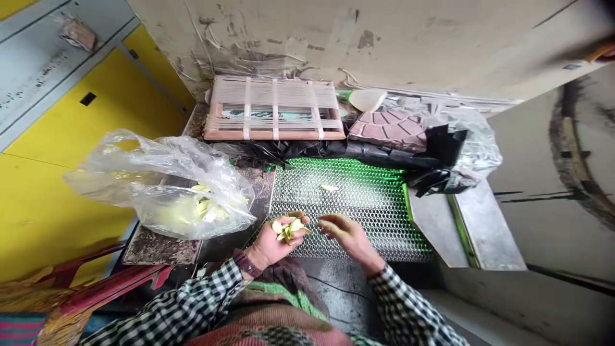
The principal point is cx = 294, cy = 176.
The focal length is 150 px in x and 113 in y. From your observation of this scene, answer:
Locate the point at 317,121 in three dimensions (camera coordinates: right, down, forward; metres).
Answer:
(0.052, -0.168, 0.349)

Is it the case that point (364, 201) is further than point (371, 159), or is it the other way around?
point (364, 201)

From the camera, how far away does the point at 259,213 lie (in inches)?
16.37

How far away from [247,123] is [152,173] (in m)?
0.299

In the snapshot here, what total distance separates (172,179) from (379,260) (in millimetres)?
538

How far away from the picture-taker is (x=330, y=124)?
34.5 cm

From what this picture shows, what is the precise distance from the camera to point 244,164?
0.418 m

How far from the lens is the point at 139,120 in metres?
0.970

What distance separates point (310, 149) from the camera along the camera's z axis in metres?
0.351

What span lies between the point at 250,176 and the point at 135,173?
262mm

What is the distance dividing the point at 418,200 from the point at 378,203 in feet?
0.375

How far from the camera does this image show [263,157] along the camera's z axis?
37.3cm

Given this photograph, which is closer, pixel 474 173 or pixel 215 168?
pixel 215 168

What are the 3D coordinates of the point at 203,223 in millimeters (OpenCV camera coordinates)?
(-205, 141, 340)

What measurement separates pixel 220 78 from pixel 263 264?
1.768 feet

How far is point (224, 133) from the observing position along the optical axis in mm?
304

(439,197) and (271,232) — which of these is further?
(439,197)

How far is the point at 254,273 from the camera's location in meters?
0.269

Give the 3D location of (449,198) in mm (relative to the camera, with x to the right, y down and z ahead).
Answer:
(504, 96, 491)

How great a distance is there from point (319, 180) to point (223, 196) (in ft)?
0.975

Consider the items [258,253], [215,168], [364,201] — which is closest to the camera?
[258,253]

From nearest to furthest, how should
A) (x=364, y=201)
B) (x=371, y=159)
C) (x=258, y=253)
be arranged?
(x=258, y=253)
(x=371, y=159)
(x=364, y=201)

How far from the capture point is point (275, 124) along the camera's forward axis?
327mm
